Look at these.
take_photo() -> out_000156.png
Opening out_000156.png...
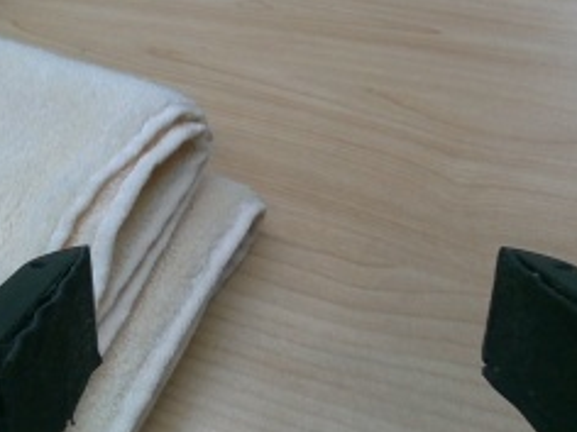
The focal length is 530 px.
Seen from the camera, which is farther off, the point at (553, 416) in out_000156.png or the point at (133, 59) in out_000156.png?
point at (133, 59) in out_000156.png
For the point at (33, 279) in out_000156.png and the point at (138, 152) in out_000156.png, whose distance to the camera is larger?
point at (138, 152) in out_000156.png
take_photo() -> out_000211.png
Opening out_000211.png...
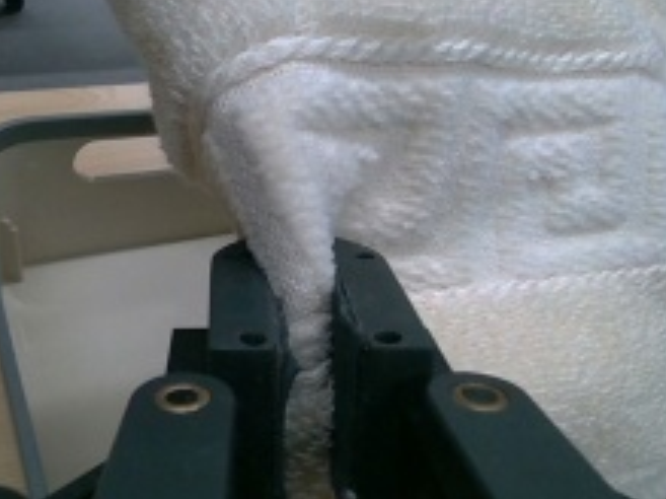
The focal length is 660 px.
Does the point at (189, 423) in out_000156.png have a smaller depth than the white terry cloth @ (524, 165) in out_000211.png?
No.
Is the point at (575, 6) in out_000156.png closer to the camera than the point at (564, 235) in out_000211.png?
No.
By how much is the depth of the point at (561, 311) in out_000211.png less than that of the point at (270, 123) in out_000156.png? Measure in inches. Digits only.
4.5
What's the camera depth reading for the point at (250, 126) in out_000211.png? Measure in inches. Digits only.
3.7
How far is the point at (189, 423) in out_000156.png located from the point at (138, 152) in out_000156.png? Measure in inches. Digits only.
3.3
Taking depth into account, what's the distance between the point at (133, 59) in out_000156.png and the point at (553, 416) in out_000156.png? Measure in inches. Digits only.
9.9
